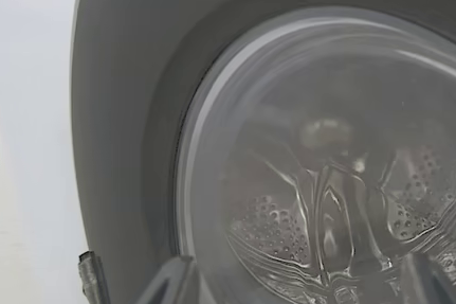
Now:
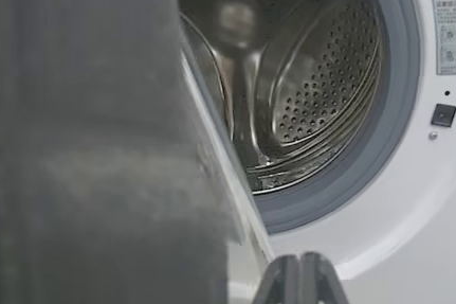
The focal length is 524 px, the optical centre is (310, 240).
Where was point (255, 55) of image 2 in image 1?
[359, 162]
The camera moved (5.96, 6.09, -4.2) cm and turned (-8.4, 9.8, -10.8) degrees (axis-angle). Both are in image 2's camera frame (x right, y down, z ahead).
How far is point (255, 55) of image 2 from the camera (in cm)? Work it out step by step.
Match in image 1: (359, 162)
Lens distortion: small
Without the rotation = (359, 162) rotated by (8.4, -9.8, 10.8) degrees = (291, 84)
Parallax in x = 291 - 255 = 36 px
Pixels from centre = 291 - 310 = -19 px
Depth = (focal length × move right - pixels from centre × move ahead) / parallax = (524 × 5.96 - (-19) × (-4.2)) / 36 = (3123.04 - 79.8) / 36 = 3043.24 / 36 = 84.5 cm
